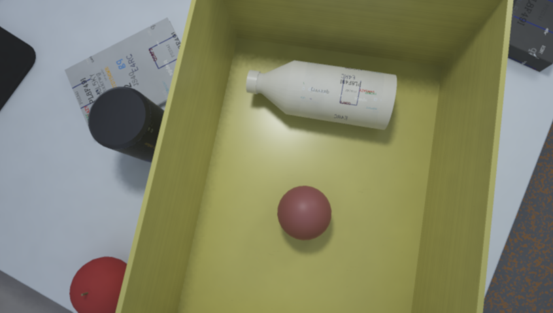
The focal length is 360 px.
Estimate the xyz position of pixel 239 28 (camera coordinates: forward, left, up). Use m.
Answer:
(0.501, 0.051, 0.177)

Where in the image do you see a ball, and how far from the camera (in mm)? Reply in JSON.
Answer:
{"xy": [304, 212], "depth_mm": 415}

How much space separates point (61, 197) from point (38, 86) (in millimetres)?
174

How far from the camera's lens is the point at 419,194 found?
1.551 feet

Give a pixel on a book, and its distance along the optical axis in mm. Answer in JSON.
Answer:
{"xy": [129, 66], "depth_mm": 528}

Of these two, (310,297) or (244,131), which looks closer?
(310,297)

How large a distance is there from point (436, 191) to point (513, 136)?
0.474 ft

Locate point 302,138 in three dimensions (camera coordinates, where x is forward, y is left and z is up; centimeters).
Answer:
(49.8, -3.5, 2.5)

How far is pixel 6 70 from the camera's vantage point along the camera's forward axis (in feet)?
1.78

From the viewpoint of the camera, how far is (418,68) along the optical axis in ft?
1.64

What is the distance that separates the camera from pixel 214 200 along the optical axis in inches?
19.41

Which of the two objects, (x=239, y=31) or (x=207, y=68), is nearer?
(x=207, y=68)

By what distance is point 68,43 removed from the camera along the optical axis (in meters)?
0.55

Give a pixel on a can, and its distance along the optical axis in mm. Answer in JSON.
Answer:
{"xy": [126, 122], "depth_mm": 408}

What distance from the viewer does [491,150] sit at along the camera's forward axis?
0.32m

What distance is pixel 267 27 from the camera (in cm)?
48.3

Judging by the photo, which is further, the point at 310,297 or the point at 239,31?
the point at 239,31

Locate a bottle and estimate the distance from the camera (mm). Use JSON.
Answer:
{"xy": [328, 93], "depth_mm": 435}

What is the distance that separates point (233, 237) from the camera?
0.48m

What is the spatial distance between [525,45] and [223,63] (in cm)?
39.3

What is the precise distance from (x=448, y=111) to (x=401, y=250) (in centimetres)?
18.3
